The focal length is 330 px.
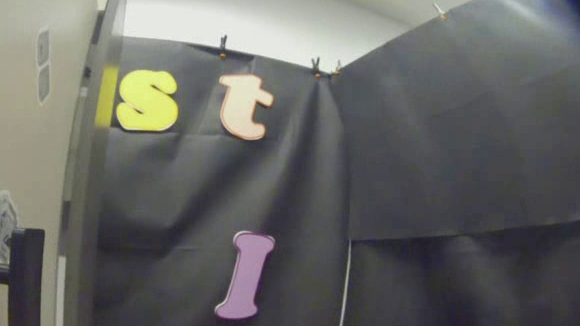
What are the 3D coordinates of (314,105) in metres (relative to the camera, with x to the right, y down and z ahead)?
(0.101, -0.233, 1.157)

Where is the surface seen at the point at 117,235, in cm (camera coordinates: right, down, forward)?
(-45.1, 21.7, 73.4)

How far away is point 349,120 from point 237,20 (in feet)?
2.16

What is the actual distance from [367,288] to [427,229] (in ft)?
0.94

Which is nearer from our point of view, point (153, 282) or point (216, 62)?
point (153, 282)

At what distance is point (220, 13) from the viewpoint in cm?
123.1

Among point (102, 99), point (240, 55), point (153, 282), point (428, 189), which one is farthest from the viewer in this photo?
point (240, 55)

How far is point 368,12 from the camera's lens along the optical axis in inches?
72.92

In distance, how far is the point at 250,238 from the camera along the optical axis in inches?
35.33

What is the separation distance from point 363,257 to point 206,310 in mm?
516

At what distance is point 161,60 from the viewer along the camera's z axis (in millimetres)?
980

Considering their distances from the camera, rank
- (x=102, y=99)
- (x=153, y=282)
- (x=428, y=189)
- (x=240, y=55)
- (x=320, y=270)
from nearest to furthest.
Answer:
(x=102, y=99), (x=153, y=282), (x=428, y=189), (x=320, y=270), (x=240, y=55)

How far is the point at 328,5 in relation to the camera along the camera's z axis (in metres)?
1.67

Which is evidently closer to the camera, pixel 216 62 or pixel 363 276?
pixel 363 276

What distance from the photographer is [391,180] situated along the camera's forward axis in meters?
0.94

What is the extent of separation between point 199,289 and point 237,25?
1.14 m

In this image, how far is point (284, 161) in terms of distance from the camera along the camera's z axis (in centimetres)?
102.1

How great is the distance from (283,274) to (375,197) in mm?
389

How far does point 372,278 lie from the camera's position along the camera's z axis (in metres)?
0.92

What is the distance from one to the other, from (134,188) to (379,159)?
0.75 metres

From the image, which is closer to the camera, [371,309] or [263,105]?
[371,309]

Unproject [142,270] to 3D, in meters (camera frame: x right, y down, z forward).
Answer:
(-0.382, 0.327, 0.739)

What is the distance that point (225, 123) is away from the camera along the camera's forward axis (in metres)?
0.98
